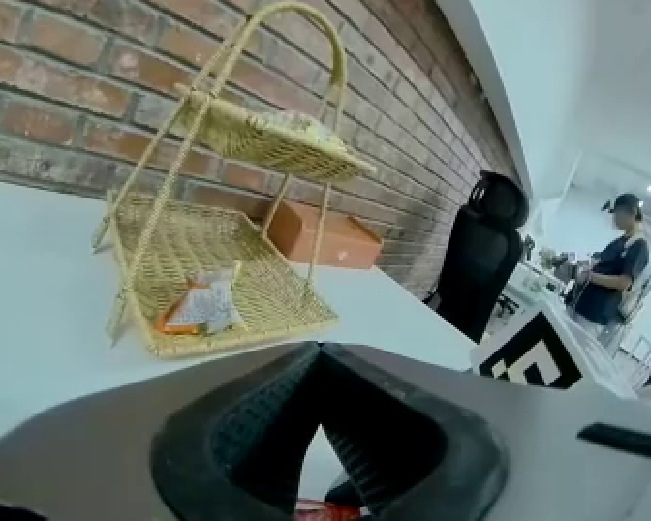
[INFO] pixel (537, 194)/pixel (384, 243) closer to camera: pixel (384, 243)
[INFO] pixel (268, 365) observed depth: 103 mm
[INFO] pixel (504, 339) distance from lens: 161 mm
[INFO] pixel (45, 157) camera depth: 297 mm
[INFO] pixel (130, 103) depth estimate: 335 mm
